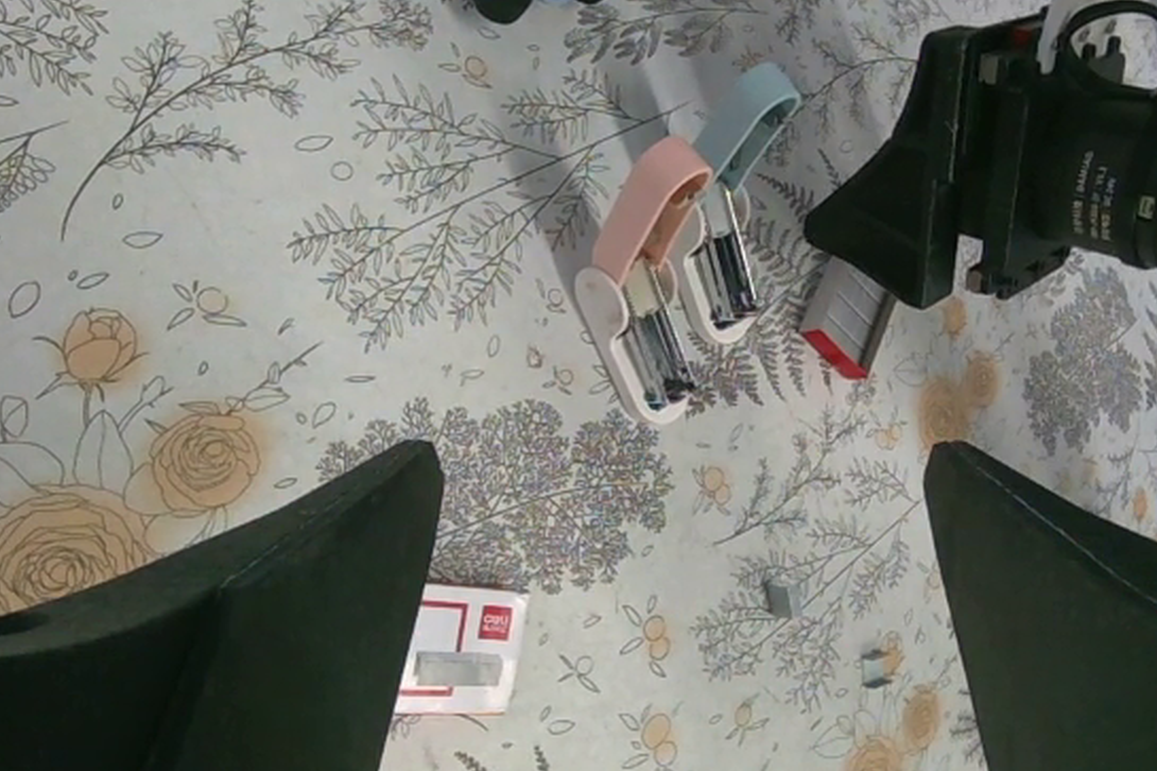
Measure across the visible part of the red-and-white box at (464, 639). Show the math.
Real span ≈ 3.6 cm
Endpoints: (452, 713), (473, 589)
Span in the image = sqrt((473 - 452)^2 + (713 - 589)^2) = 126 px
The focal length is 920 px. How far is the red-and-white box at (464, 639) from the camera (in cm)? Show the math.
Distance = focal length * real span / span in the image = 920 * 3.6 / 126 = 26.3 cm
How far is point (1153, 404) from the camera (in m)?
0.61
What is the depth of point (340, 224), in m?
0.28
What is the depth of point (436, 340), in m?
0.29
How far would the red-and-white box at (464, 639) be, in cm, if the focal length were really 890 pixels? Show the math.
Distance = focal length * real span / span in the image = 890 * 3.6 / 126 = 25.4 cm
